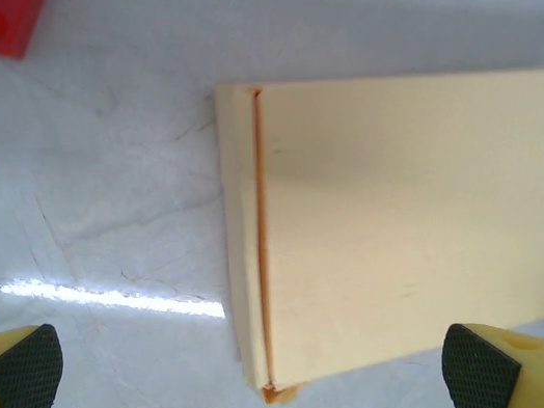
Is point [491, 363] less than 16 cm from the camera? True or false?
Answer: true
What's the camera depth reading for point [438, 325]? Answer in a sentence.
Answer: In this image, the depth of point [438, 325] is roughly 15.9 cm.
Give me the depth of point [535, 311]. Tell me briefly.
Answer: The camera depth at point [535, 311] is 17.5 cm.
